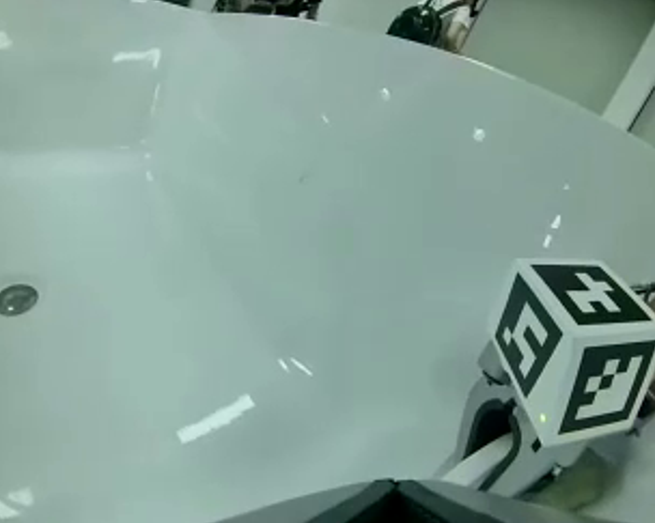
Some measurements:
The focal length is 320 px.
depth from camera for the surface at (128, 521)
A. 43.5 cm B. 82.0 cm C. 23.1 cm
C
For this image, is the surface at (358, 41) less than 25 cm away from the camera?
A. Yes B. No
B
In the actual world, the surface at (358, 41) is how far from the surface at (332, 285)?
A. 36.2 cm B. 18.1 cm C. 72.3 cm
A
